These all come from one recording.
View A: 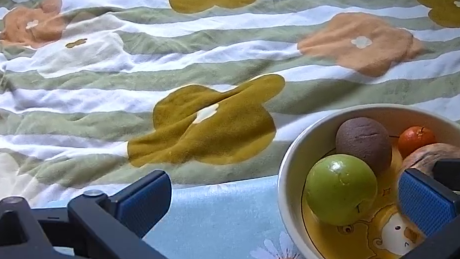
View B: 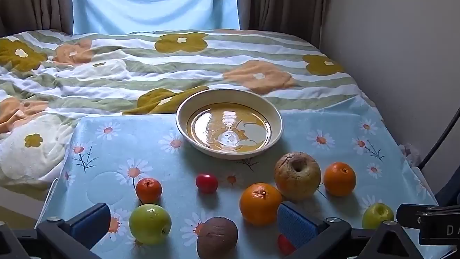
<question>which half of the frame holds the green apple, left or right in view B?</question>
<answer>left</answer>
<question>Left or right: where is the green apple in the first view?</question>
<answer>right</answer>
